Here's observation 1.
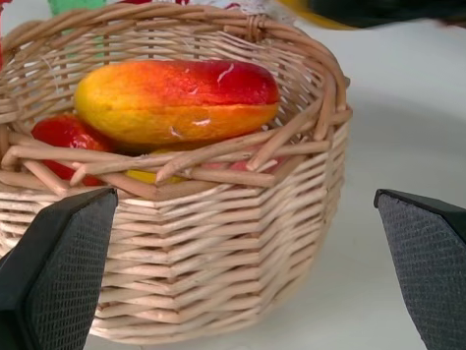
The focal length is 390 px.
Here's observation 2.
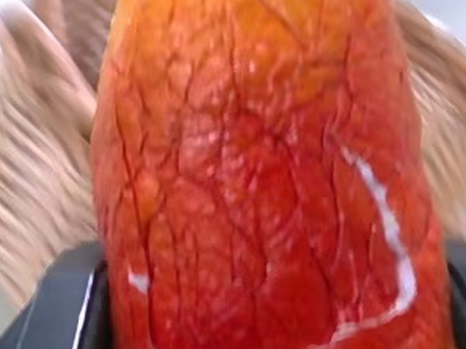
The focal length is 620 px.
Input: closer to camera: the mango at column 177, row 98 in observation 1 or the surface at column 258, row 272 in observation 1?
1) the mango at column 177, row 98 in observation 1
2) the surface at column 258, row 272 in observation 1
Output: 2
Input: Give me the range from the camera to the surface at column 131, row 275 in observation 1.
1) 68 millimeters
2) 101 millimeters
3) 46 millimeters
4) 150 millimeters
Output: 4
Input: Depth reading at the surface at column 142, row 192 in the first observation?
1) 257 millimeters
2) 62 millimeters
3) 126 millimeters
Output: 3
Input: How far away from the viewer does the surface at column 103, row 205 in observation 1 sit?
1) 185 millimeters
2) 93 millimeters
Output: 2
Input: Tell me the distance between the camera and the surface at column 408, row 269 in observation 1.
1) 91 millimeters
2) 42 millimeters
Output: 1
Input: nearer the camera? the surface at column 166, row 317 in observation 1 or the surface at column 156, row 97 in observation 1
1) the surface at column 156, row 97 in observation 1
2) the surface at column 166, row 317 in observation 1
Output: 2
